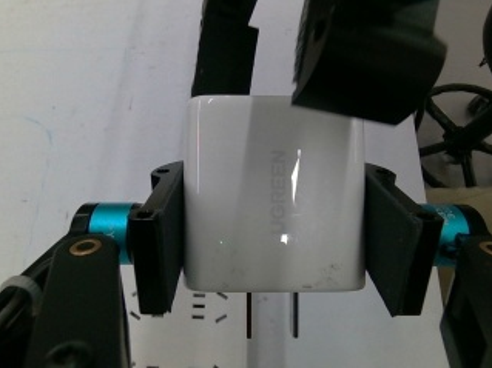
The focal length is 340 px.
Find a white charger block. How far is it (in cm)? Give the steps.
Location: (273, 156)
Endpoints: (185, 194), (363, 194)
Size in the image = 363 - 185 = 178 px
Physical size ≈ 4.1 cm
Depth = focal length × physical size / size in the image = 340 × 4.1 / 178 = 7.8 cm
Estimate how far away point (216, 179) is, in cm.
7.7
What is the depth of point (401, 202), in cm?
6.7
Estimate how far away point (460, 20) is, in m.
1.115
